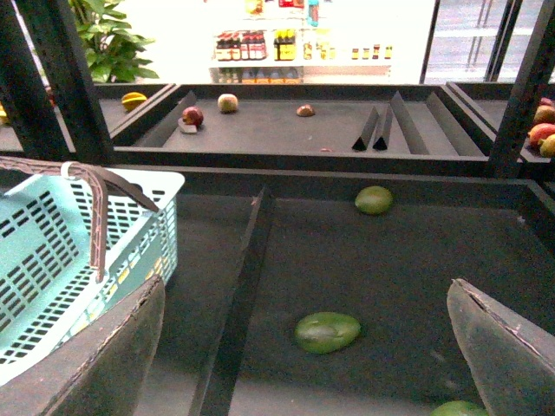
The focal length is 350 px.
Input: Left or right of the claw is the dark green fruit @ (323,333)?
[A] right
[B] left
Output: [A] right
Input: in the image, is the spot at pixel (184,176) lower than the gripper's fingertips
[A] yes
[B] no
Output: [B] no
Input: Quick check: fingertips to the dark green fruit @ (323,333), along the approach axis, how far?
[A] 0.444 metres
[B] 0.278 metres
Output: [B] 0.278 metres
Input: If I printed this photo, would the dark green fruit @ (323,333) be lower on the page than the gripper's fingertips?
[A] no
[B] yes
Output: [B] yes
